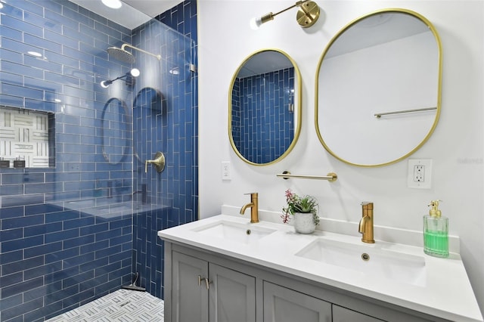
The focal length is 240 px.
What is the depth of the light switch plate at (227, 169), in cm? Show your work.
Endpoints: (226, 161), (226, 180)
Physical size ≈ 14.0 cm
Size in pixels = 180 - 161 = 19 px
Depth = focal length · physical size / size in pixels = 240 · 14.0 / 19 = 176.8 cm
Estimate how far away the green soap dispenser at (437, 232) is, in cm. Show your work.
Endpoints: (435, 200), (436, 256)
Physical size ≈ 22.4 cm
Size in pixels = √((436 - 435)² + (256 - 200)²) = 56 px
Depth = focal length · physical size / size in pixels = 240 · 22.4 / 56 = 96.0 cm
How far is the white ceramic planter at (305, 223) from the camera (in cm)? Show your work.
Endpoints: (293, 224), (315, 224)
Physical size ≈ 11.6 cm
Size in pixels = 315 - 293 = 22 px
Depth = focal length · physical size / size in pixels = 240 · 11.6 / 22 = 126.5 cm
